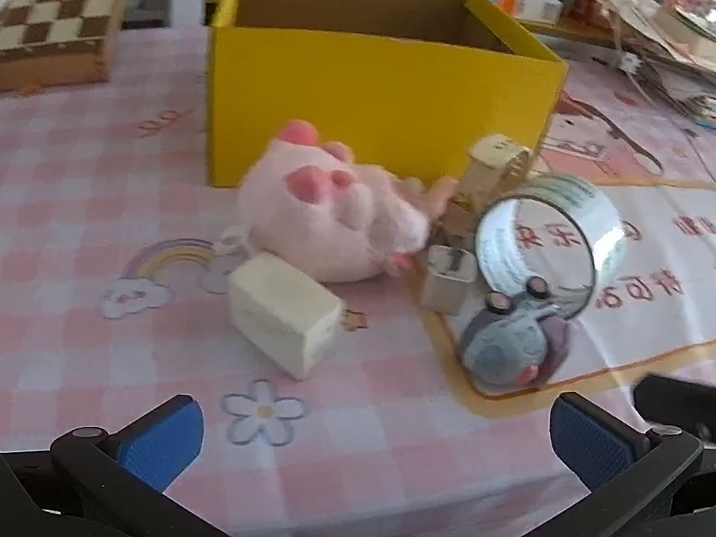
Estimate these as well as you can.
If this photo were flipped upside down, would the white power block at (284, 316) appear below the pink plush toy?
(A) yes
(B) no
(B)
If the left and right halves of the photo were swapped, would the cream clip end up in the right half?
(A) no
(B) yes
(A)
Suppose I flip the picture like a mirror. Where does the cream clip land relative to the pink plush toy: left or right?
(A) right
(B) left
(B)
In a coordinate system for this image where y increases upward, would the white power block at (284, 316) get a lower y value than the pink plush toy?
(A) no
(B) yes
(B)
